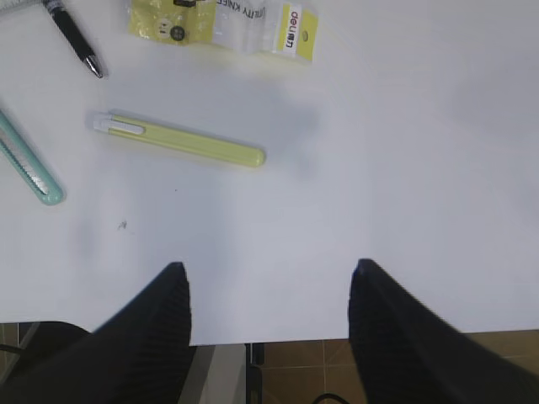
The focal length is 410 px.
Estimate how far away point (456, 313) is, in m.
0.328
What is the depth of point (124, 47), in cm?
31.7
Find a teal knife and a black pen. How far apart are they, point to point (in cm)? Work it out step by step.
Teal knife: at (18, 151), depth ≈ 31.2 cm
Black pen: at (68, 29), depth ≈ 30.7 cm
Offset in the image plane ≈ 9.9 cm
Depth offset = 31.2 − 30.7 = 0.5 cm
Distance = √(offset in the image plane² + depth offset²) = √(9.9² + 0.5²) = 9.9 cm
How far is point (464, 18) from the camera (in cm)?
32.1
